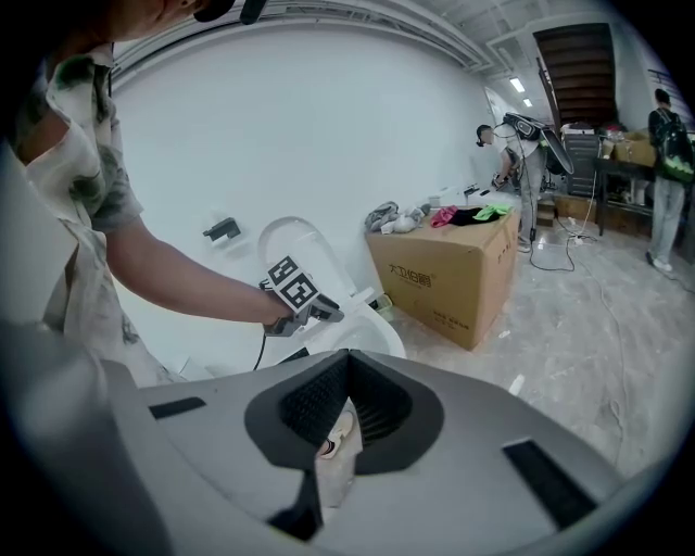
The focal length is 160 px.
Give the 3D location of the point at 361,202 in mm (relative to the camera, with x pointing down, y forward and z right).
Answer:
(-501, 1162, 86)

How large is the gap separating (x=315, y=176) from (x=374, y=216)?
0.49 m

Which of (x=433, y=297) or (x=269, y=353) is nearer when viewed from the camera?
(x=433, y=297)

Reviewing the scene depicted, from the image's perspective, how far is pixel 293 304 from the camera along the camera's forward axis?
28.7 centimetres

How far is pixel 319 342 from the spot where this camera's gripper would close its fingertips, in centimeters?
73.5

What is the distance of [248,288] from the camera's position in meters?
0.28

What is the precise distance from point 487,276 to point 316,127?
51.29 inches

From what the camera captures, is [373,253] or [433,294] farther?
[373,253]

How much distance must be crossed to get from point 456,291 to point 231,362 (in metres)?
1.53

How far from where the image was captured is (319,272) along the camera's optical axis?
87.8 centimetres

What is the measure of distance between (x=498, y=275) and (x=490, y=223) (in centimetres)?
26.0

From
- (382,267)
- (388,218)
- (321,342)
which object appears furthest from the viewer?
(382,267)

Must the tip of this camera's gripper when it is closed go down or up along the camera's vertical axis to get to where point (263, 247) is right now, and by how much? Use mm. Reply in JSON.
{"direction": "up", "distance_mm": 167}

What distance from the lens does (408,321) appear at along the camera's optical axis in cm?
118.3

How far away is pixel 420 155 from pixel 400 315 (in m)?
1.49

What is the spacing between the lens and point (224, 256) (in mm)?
845

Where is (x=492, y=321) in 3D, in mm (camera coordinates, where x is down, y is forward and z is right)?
(333, 826, 913)

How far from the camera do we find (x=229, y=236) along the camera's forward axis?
0.78 meters

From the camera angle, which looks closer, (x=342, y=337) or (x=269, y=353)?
(x=342, y=337)

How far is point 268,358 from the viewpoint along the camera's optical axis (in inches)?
44.08

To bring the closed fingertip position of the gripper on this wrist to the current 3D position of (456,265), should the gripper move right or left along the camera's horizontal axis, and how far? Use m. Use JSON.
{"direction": "right", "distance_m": 0.468}

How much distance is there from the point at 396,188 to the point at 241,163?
1.15m

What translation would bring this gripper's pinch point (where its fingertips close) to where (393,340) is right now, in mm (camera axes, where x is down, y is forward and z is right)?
(226, 501, 182)

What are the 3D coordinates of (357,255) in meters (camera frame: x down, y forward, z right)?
(-0.111, 1.258, 0.064)

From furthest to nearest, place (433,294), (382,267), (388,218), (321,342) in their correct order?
1. (382,267)
2. (388,218)
3. (433,294)
4. (321,342)

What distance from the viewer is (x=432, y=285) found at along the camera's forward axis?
827 mm

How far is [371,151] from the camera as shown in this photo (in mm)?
1094
